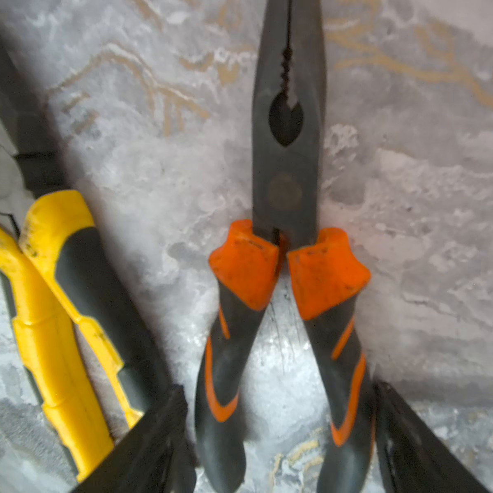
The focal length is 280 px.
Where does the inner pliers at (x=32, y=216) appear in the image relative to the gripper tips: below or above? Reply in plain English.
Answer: The inner pliers at (x=32, y=216) appears above the gripper tips in the image.
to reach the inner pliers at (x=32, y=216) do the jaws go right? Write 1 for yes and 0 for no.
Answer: 0
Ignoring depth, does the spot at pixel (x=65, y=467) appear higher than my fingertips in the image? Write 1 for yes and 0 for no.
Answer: 0.
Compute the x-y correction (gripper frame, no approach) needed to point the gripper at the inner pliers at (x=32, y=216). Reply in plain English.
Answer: In the tool frame, pointing the fingers straight at the inner pliers at (x=32, y=216) calls for a shift of 2.9 in to the left and 2.3 in up.
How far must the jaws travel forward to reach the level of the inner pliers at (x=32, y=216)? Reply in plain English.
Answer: The approach-axis offset between the TCP and the inner pliers at (x=32, y=216) is 0.4 in.
